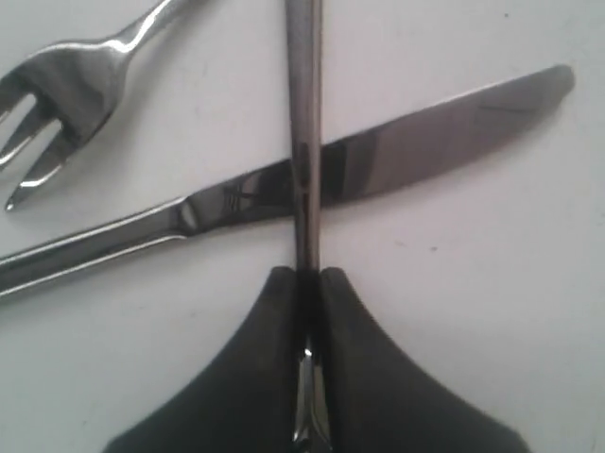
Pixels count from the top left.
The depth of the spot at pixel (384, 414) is 0.068 m.
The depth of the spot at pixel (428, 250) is 0.126 m.
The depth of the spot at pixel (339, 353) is 0.085 m.
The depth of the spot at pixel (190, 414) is 0.066 m.
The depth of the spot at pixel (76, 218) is 0.123 m.
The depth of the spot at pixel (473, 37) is 0.119 m.
